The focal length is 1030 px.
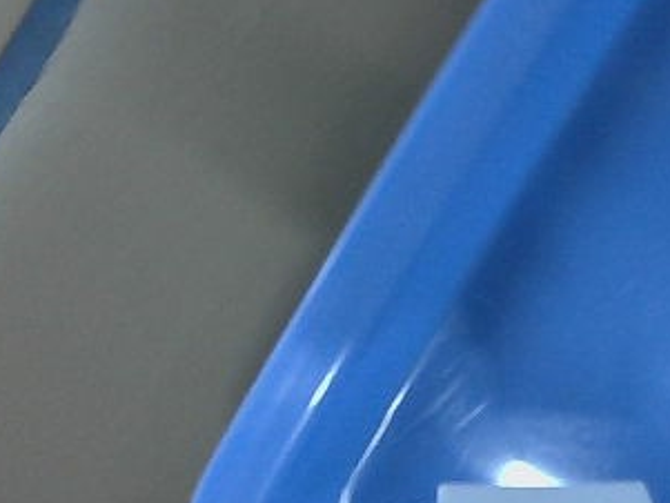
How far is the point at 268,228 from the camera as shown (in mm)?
240

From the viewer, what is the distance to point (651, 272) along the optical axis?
0.220 meters

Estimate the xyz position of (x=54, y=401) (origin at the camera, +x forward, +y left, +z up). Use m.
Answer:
(0.257, 0.065, -0.035)

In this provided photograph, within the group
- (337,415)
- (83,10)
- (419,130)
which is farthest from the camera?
(83,10)

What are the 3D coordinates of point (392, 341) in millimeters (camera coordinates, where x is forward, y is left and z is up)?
(221, -12, -19)

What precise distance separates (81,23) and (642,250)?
137 millimetres

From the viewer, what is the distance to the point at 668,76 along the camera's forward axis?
8.43 inches

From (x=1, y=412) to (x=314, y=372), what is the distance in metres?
0.091

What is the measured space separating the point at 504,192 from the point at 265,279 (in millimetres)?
60

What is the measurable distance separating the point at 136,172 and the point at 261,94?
34mm

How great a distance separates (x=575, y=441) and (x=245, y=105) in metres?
0.106

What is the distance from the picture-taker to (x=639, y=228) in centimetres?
22.0

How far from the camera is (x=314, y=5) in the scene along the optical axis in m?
0.231

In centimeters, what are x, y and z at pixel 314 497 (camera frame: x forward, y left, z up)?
(22.4, 0.4, -5.2)

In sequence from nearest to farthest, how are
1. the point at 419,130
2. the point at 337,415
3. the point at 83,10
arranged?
the point at 419,130
the point at 337,415
the point at 83,10

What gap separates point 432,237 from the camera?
203 millimetres

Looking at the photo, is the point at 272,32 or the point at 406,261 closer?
the point at 406,261

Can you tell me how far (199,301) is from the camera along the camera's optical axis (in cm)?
24.6

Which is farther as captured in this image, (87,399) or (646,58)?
(87,399)

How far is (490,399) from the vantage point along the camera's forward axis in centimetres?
23.2

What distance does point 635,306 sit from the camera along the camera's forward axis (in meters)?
0.222

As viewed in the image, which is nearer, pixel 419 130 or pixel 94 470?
pixel 419 130

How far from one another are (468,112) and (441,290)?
46mm
